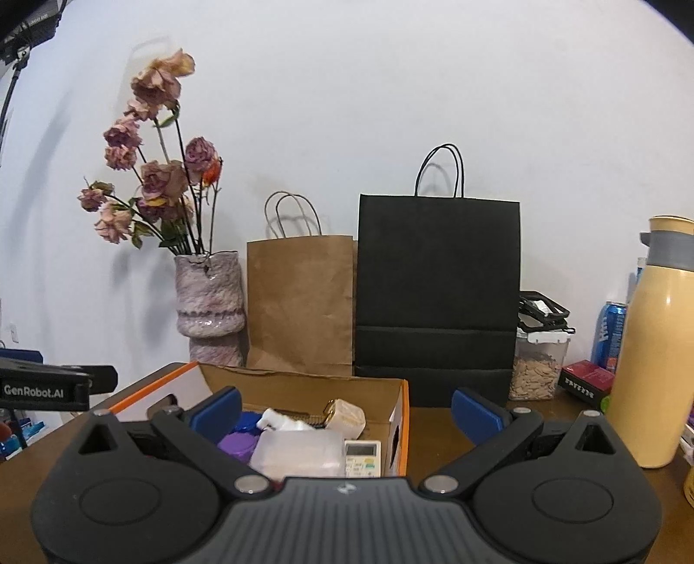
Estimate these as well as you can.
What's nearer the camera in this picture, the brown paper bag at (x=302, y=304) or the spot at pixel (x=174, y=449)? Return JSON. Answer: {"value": "spot at pixel (x=174, y=449)"}
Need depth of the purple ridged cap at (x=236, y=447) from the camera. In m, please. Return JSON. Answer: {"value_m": 0.341}
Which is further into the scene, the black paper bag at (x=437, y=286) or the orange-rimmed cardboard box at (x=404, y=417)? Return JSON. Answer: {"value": "black paper bag"}
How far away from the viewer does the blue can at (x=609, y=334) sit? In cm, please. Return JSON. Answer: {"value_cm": 48.6}
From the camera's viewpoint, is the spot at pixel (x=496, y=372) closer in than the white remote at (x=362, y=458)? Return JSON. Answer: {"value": false}
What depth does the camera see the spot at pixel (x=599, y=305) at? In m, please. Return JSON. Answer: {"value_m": 0.526}
